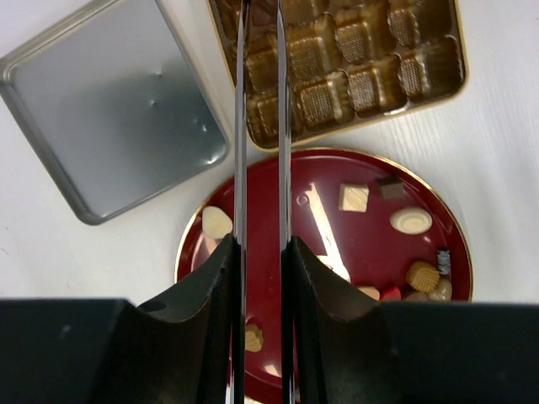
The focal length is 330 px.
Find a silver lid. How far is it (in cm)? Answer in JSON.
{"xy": [110, 110], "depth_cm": 33.4}
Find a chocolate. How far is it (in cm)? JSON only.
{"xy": [410, 220], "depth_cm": 32.2}
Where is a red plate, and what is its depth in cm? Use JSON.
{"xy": [329, 251], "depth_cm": 34.8}
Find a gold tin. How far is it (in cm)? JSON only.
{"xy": [370, 80], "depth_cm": 29.8}
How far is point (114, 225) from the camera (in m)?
0.362
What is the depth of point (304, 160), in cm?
32.8
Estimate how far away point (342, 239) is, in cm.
34.5
